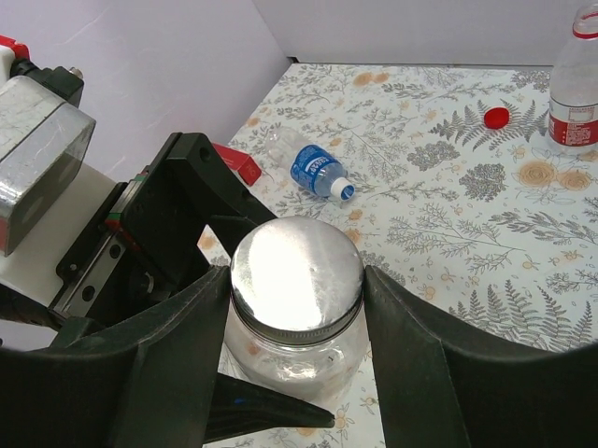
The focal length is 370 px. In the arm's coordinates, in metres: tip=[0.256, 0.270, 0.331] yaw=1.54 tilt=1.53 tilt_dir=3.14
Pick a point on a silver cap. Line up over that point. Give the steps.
Silver cap: at (295, 268)
Going straight down, the gripper lands at: (443, 412)
Error right in the picture ≈ 0.005 m (measured parallel to the ground, though from here the point appears left of the landing spot)
Error up in the picture ≈ -0.003 m
Picture right, in the arm's axes = (cos(yaw), sin(yaw)) = (cos(1.54), sin(1.54)) = (0.031, 1.000)
Picture up, in the arm's axes = (-sin(yaw), cos(yaw)) = (-1.000, 0.031)
Move = error right × picture right + error up × picture up = 0.005 × (0.031, 1.000) + (-0.003) × (-1.000, 0.031) = (0.003, 0.005) m
New position = tip + move = (0.256, 0.270) + (0.003, 0.005) = (0.259, 0.275) m
Distance to move = √(0.003² + 0.005²) = 0.006 m
Lined up already (within 0.02 m)? 0.006 < 0.02, so yes
